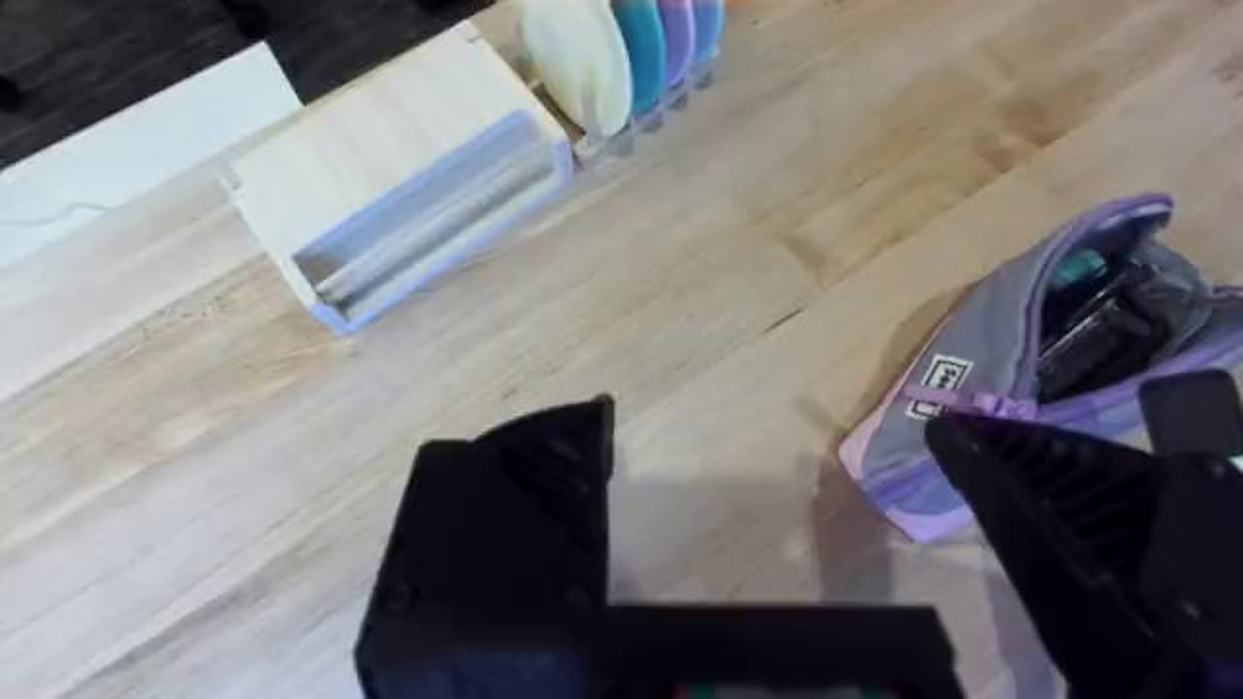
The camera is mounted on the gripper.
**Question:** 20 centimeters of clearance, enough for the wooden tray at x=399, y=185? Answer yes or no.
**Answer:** Yes

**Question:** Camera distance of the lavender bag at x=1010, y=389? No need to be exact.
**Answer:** Close to 34 centimeters.

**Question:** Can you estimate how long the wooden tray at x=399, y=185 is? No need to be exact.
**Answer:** 18 centimeters end to end.

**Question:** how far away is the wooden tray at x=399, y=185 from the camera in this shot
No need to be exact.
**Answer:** 42 centimeters.

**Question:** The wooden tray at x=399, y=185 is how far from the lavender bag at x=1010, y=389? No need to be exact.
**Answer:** Looks like 35 centimeters.

